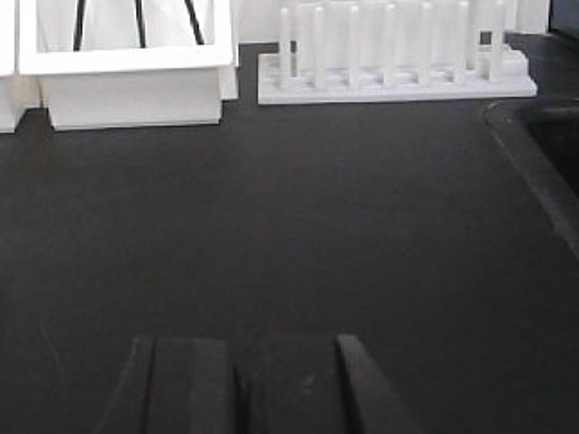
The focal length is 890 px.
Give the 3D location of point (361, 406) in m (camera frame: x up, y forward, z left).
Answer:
(-0.020, 0.098, -0.008)

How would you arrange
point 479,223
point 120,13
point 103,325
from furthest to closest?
point 120,13 > point 479,223 > point 103,325

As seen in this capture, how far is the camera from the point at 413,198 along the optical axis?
0.536 metres

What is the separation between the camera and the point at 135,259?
1.581 feet

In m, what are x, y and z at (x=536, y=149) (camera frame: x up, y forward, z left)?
(0.045, 0.592, -0.163)

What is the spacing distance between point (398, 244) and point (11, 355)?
0.211m

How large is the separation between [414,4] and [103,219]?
332mm

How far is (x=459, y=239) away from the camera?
493 millimetres

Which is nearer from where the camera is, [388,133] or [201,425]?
[201,425]

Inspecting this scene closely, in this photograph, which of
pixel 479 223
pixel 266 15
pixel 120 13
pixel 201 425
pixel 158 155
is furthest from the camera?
pixel 266 15

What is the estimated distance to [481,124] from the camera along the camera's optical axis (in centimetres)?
63.1

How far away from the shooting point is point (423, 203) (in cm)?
53.1

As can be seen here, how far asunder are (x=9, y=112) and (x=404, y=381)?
386 mm

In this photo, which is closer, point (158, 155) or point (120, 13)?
point (158, 155)

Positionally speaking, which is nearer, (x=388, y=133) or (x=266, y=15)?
(x=388, y=133)

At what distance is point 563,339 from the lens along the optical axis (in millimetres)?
414

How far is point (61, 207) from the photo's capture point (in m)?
0.537

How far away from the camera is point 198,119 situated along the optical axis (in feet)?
2.103

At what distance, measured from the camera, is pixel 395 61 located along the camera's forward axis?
2.340ft

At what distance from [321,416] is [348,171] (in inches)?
18.84

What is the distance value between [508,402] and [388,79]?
0.372m

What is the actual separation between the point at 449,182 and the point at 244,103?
7.65 inches

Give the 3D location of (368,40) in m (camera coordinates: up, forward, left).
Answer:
(0.146, 0.726, -0.065)
